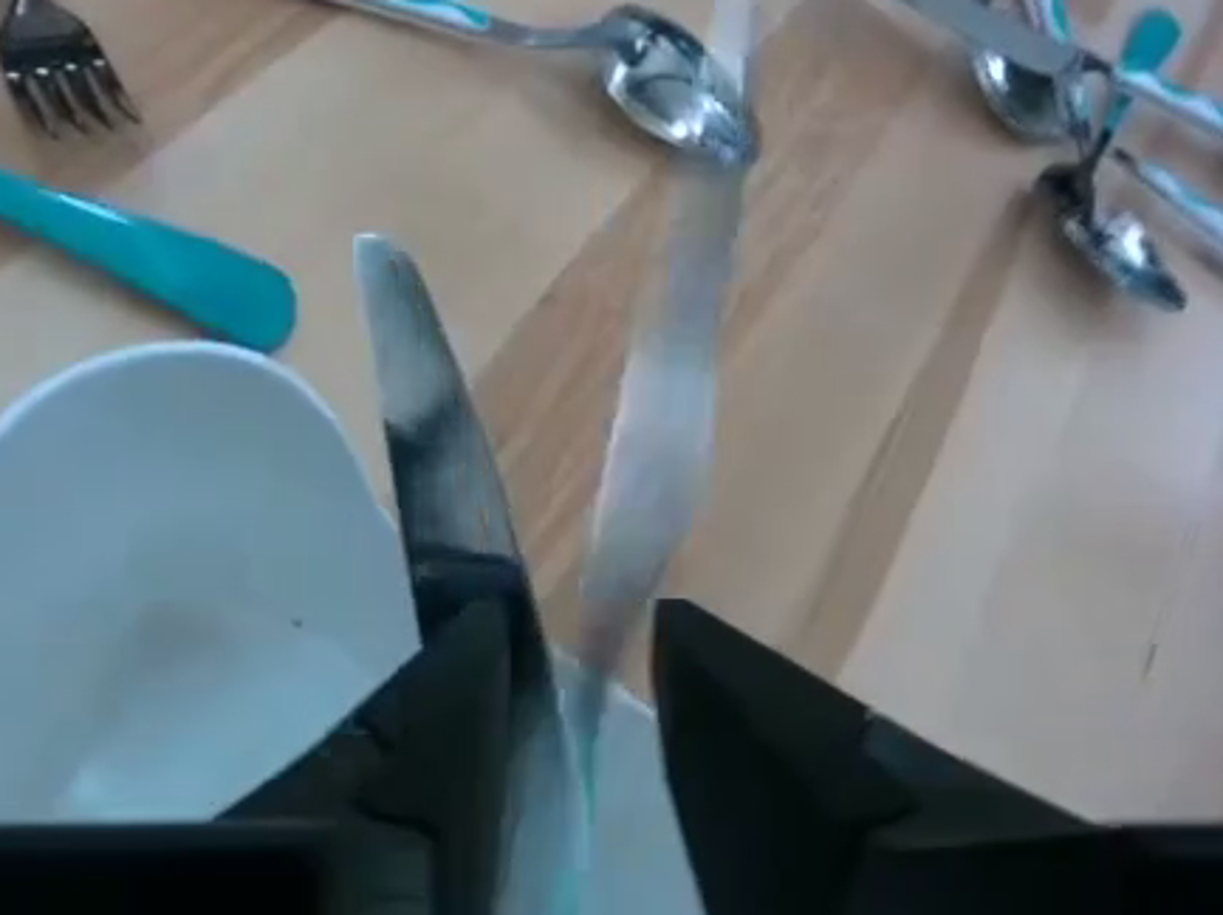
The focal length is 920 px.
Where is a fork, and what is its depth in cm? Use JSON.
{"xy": [66, 83], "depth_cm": 20.5}
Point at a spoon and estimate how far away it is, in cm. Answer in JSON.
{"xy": [667, 83], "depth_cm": 25.3}
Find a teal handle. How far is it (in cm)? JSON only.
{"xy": [221, 289], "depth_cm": 19.6}
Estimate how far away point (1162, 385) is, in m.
0.277
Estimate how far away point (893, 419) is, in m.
0.241
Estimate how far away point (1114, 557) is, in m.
0.247
